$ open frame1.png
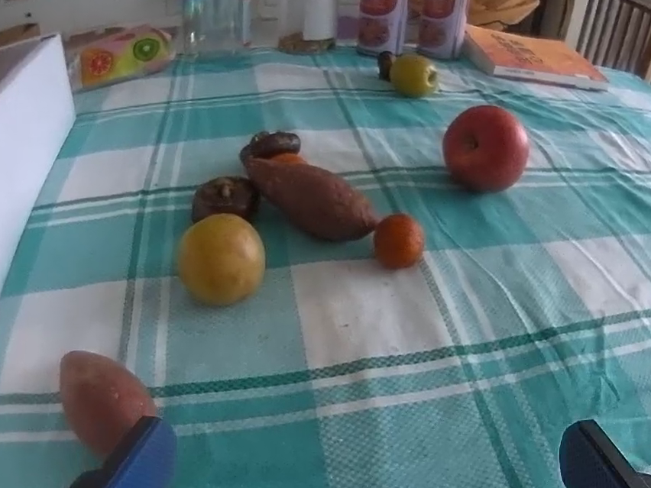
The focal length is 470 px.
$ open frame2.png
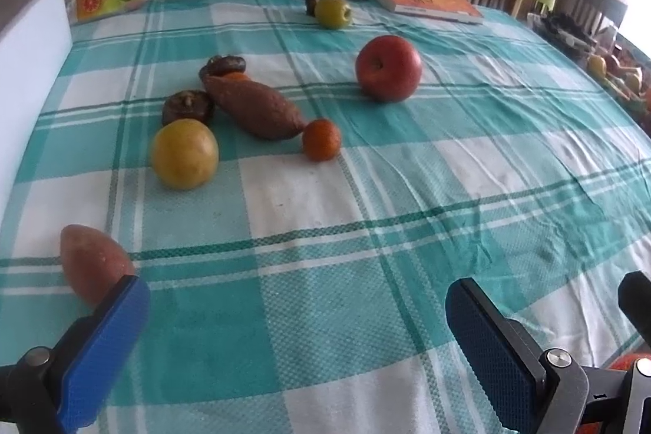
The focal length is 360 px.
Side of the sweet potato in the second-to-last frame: left.
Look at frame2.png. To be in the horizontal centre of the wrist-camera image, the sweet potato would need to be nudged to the right.
